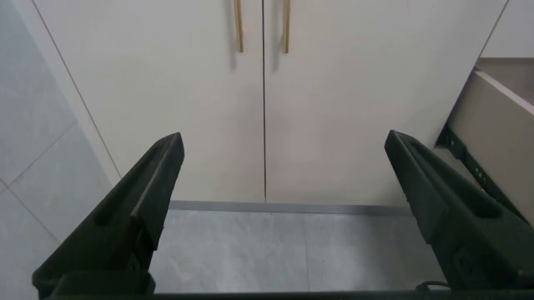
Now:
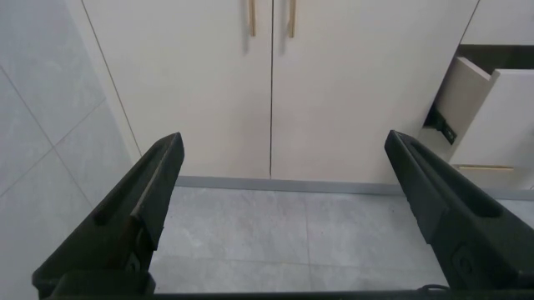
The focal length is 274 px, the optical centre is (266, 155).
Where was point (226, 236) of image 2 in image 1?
[218, 267]
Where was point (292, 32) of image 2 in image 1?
[286, 48]
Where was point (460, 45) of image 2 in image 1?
[480, 57]
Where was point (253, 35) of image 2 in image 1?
[241, 51]
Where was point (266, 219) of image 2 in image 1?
[262, 246]
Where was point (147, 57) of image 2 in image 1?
[120, 77]
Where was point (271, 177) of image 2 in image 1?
[266, 199]
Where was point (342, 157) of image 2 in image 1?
[344, 180]
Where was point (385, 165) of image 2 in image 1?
[389, 183]
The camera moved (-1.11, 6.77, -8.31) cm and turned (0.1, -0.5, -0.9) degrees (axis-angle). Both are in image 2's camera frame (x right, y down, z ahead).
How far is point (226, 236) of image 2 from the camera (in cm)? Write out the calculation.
Match in image 1: (218, 267)
Lens distortion: small
Corrected for the turn = (218, 267) rotated by (-0.1, 0.5, 0.9) degrees = (219, 267)
Parallax in y = 267 - 236 = 31 px
Pixels from centre = 267 - 155 = 112 px
Depth = (focal length * move down - pixels from centre * move ahead) / parallax = (274 * 6.77 - 112 * (-8.31)) / 31 = (1854.98 - (-930.72)) / 31 = 2785.7 / 31 = 89.9 cm
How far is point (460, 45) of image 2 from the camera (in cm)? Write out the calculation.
Match in image 1: (480, 57)
Lens distortion: small
Corrected for the turn = (480, 57) rotated by (-0.1, 0.5, 0.9) degrees = (485, 60)
Parallax in x = 485 - 460 = 25 px
Pixels from centre = 485 - 266 = 219 px
Depth = (focal length * move right - pixels from centre * move ahead) / parallax = (274 * (-1.11) - 219 * (-8.31)) / 25 = (-304.14 - (-1819.89)) / 25 = 1515.75 / 25 = 60.6 cm
